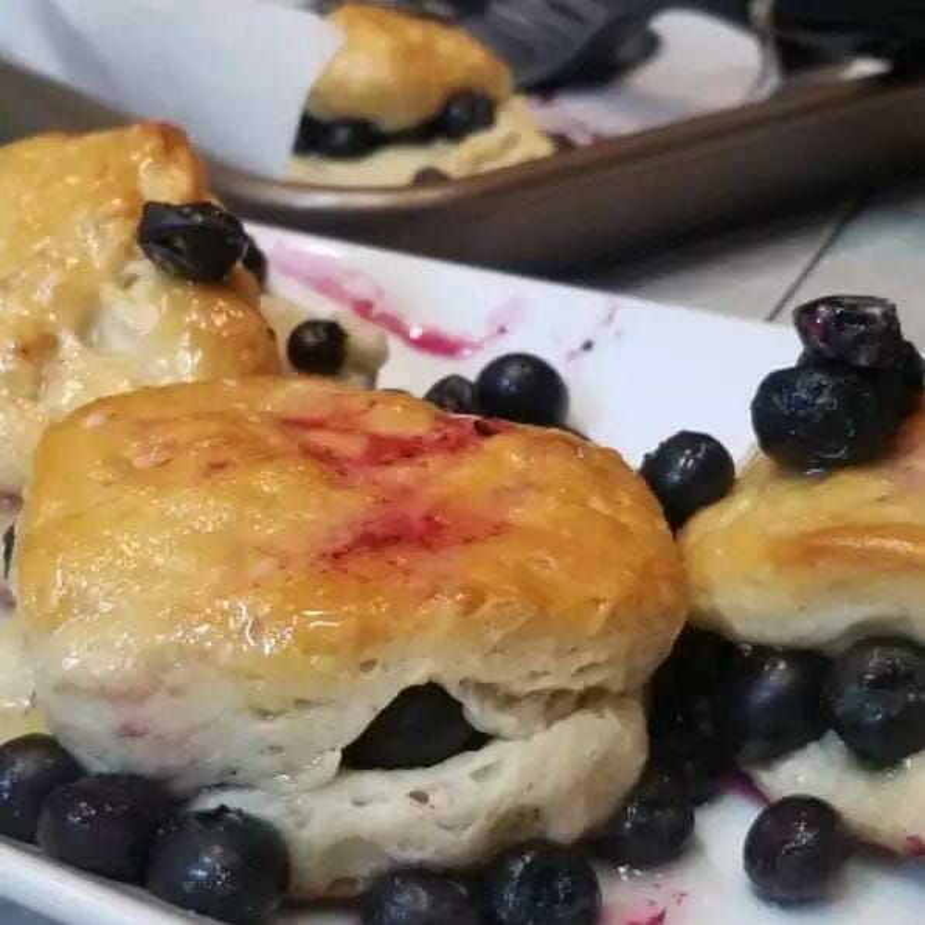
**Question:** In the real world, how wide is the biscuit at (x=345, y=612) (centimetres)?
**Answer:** 6.8

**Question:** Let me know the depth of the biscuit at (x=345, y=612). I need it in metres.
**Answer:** 0.278

